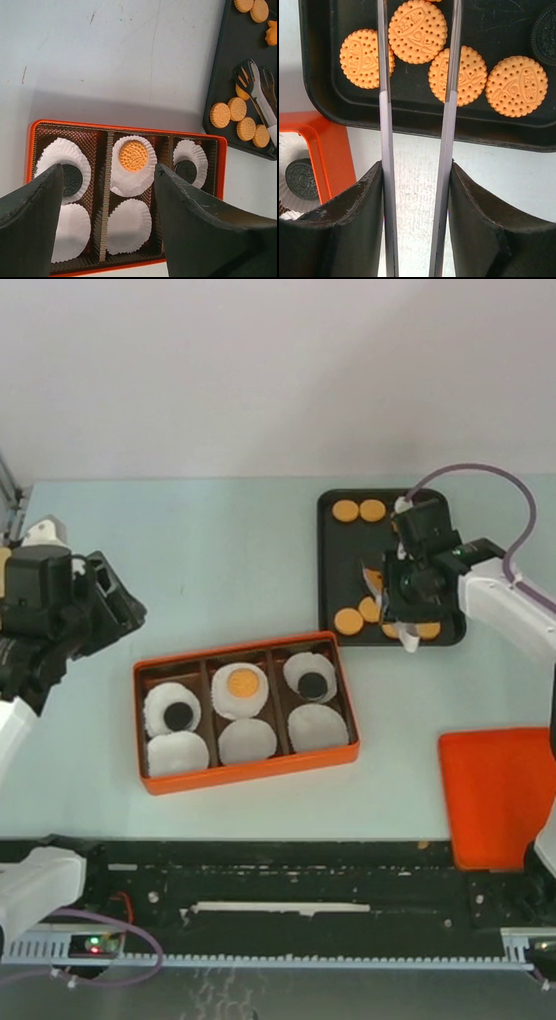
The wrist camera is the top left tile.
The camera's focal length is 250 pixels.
For alignment with the far-row liner cups at pixel x=129, y=218, is a left correction of the hand required?
no
From this vantage point, how far off is the far-row liner cups at pixel x=129, y=218? [mm] Leave out the unit.
396
